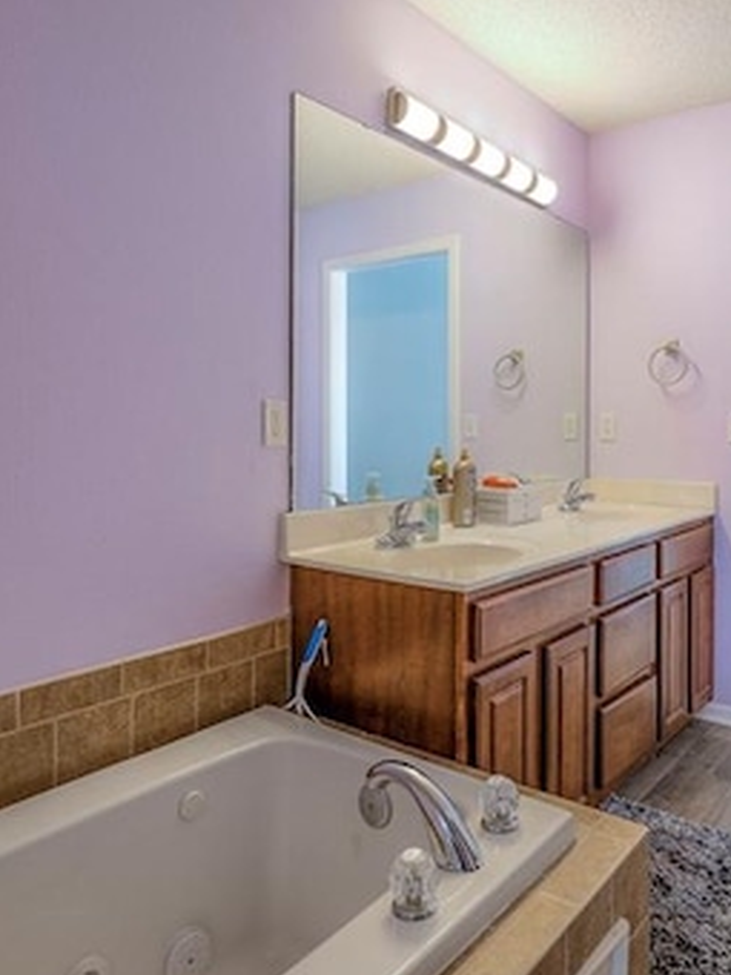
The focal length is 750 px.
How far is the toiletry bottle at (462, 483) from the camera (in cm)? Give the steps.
Endpoints: (465, 449), (462, 527)
Physical span ≈ 25.1 cm
Span in the image = sqrt((465 - 462)^2 + (527 - 449)^2) = 78 px
Distance from the camera = focal length * physical span / span in the image = 750 * 25.1 / 78 = 241.3 cm
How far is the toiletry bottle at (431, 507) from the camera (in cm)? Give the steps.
Endpoints: (432, 480), (431, 542)
Physical span ≈ 18.5 cm
Span in the image = sqrt((432 - 431)^2 + (542 - 480)^2) = 62 px
Distance from the camera = focal length * physical span / span in the image = 750 * 18.5 / 62 = 223.8 cm
